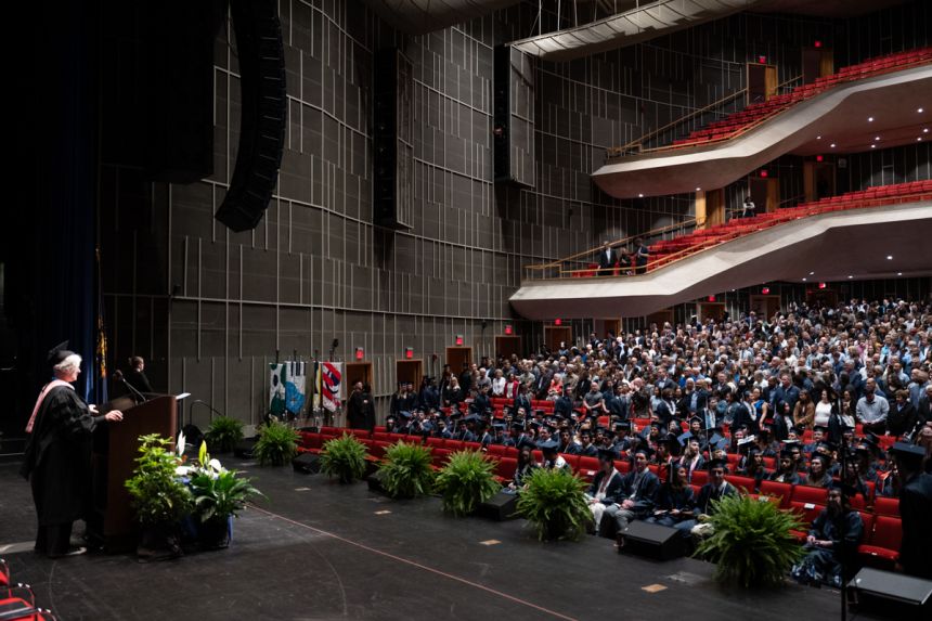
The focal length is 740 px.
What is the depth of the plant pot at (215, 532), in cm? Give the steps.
Opposite edges: (198, 532), (232, 532)
Real size ≈ 30.0 cm
Apparent size = 232 - 198 = 34 px
Distance = focal length * real size / apparent size = 740 * 30.0 / 34 = 652.9 cm
